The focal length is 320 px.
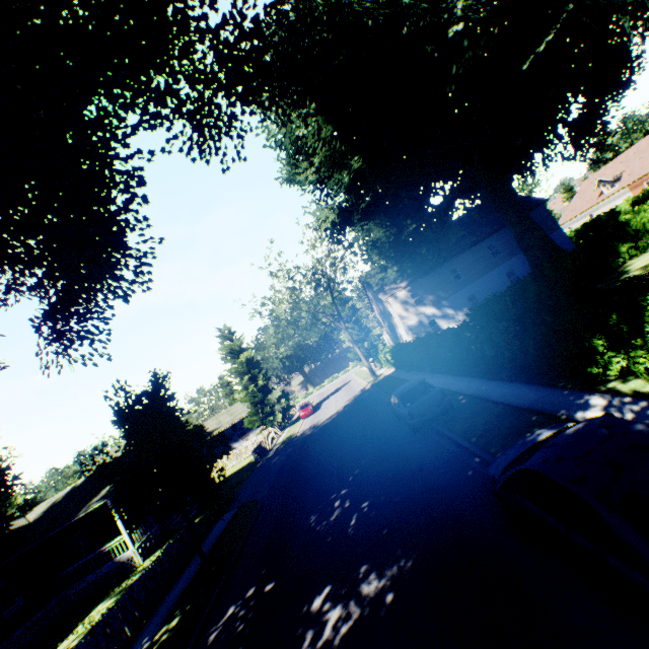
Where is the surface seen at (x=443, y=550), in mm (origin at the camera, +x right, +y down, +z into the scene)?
(2338, 4427, 6367)

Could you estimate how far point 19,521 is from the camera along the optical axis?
2314cm

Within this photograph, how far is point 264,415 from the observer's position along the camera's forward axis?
135 ft

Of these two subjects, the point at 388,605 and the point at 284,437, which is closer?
the point at 388,605

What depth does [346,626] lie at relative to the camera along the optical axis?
6.00 metres

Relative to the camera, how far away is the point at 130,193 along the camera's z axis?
46.6ft

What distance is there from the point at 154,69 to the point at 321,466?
1858 centimetres

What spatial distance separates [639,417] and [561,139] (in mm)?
24059

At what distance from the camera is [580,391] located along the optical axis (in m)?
8.69

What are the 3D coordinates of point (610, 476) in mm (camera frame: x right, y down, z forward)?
(3131, 1657, 3547)

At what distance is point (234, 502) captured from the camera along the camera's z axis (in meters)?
20.4

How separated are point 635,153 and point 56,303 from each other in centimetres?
7026

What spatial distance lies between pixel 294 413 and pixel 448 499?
166 feet

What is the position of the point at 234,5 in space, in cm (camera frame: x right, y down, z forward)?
(-277, -984, 1002)

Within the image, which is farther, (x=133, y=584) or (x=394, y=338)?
(x=394, y=338)

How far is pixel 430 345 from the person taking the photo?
20.3m

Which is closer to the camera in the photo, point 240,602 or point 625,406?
point 625,406

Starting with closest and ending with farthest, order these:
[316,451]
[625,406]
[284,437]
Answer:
[625,406] < [316,451] < [284,437]

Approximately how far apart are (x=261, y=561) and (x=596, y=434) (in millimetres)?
10532

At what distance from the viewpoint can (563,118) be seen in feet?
70.6

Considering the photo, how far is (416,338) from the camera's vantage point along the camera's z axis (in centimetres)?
2525

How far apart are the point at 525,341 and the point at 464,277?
86.7 feet

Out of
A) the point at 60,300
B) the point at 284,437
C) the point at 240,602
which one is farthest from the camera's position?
the point at 284,437
